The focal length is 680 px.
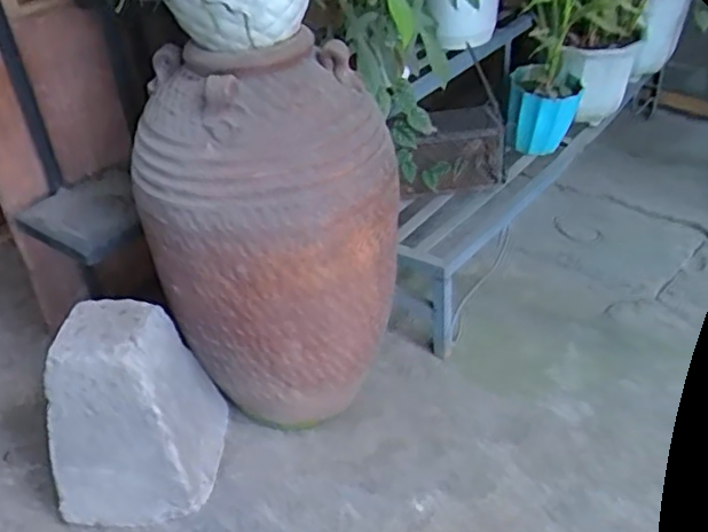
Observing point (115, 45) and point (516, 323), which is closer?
point (115, 45)

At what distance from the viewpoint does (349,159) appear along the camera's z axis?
0.863 metres

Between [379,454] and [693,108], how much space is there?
1626mm

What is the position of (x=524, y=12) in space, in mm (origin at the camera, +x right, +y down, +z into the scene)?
(361, -538, 1435)

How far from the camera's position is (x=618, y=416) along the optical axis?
3.840 ft

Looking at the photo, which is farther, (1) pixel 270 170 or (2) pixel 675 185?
(2) pixel 675 185

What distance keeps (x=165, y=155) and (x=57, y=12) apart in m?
0.489

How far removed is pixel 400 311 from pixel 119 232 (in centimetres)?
55.4

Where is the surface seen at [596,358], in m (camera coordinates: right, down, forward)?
(0.464, 0.177, 1.296)

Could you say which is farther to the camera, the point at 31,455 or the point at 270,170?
the point at 31,455

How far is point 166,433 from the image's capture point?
932mm

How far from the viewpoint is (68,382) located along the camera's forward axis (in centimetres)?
88.1

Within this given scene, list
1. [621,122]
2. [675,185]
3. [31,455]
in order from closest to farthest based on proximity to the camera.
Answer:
[31,455], [675,185], [621,122]

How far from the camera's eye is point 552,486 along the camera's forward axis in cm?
103.9

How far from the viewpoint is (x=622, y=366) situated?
1.268m

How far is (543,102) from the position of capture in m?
1.414

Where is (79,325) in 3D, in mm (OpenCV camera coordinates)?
(-370, 80, 913)

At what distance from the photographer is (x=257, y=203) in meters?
0.824

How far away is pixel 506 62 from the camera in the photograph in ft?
4.962

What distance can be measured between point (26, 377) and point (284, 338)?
652 mm

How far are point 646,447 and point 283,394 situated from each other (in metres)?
0.601

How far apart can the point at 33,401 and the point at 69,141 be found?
47.9 cm

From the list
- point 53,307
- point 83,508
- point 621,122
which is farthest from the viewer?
point 621,122
